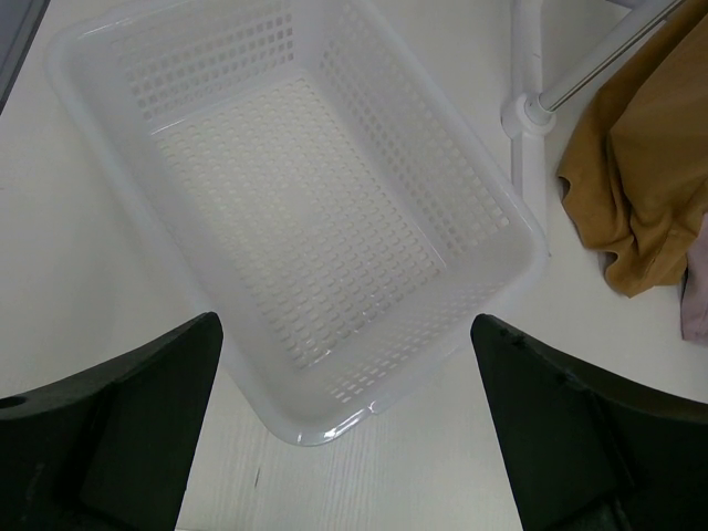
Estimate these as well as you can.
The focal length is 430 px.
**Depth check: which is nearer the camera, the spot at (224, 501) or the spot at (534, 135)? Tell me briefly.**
The spot at (224, 501), I think.

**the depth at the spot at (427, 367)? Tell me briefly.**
12.0 inches, roughly.

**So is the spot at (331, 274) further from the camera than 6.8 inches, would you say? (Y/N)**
Y

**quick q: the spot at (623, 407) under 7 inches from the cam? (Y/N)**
Y

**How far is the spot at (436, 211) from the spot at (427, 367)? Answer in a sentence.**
It comes to 6.7 inches.

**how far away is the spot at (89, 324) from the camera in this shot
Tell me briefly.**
Looks like 14.0 inches.

